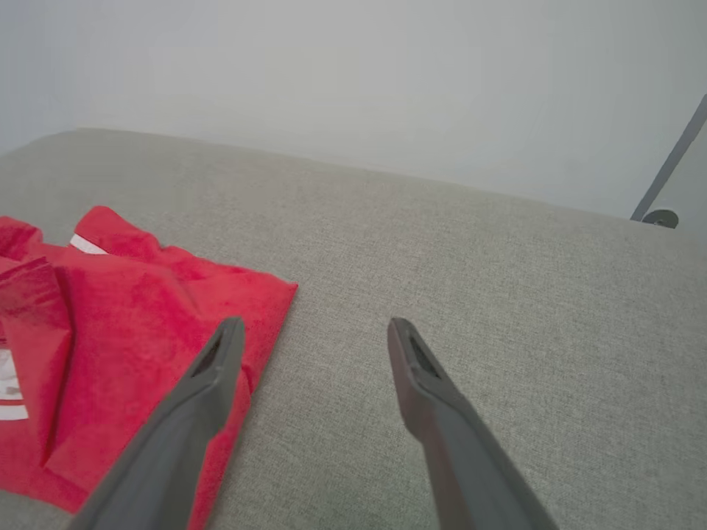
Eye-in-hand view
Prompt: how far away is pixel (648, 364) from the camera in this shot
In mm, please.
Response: I'd say 232mm.

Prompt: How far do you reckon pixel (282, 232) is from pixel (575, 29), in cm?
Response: approx 44cm

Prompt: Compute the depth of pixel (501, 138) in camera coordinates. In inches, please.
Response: The camera is 22in from pixel (501, 138).

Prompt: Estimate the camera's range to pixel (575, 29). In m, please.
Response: Estimated at 0.45m.

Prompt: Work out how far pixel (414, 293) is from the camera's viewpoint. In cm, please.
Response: Pixel (414, 293) sits about 26cm away.

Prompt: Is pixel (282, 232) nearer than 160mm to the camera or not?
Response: No

